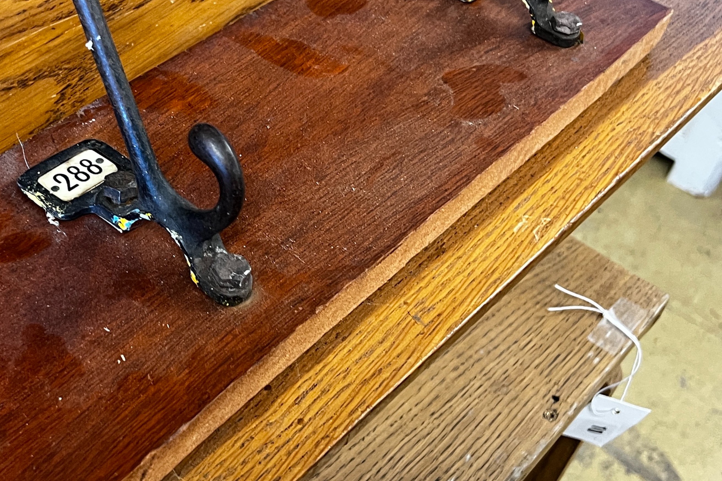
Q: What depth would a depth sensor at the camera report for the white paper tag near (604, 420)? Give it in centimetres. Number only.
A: 88.1
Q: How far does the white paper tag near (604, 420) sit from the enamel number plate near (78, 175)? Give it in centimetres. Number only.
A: 42.2
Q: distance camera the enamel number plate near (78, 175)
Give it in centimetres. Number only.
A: 58.8
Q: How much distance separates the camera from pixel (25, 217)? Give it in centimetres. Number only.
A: 57.5
